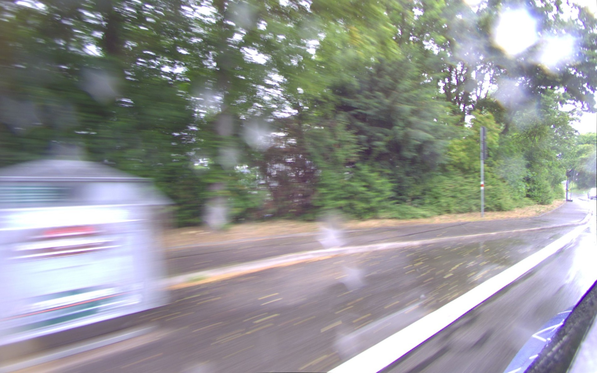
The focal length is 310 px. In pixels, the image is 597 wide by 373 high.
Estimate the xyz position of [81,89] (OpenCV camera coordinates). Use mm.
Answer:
(-3738, -1586, 5421)

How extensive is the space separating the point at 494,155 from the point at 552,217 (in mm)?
3400

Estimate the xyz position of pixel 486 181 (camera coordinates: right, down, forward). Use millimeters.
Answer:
(7568, -67, 12142)

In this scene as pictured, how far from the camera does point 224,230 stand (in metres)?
6.88

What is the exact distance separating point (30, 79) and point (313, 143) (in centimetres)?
648

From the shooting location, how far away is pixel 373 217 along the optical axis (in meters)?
10.2

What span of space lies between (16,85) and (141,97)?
1758 mm

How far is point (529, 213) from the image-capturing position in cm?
1366

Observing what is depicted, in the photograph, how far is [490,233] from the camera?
8964 mm

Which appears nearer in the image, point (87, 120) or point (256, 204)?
point (87, 120)

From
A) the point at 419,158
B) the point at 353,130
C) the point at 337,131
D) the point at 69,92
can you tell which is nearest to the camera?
the point at 69,92

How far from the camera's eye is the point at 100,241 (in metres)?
5.94

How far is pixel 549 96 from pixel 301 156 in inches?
784

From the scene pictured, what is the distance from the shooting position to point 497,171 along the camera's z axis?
1437 cm

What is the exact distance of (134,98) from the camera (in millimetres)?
5619

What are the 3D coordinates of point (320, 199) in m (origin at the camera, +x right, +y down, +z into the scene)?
(0.76, 0.46, 9.08)

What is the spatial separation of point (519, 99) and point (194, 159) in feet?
57.1

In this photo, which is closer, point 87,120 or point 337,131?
point 87,120

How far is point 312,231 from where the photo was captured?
25.9ft

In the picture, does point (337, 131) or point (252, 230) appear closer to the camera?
point (252, 230)

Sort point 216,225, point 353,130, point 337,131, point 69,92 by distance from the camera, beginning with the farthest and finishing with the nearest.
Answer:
point 353,130, point 337,131, point 216,225, point 69,92

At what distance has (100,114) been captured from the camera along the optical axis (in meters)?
5.83

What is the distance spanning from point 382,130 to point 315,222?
3854mm
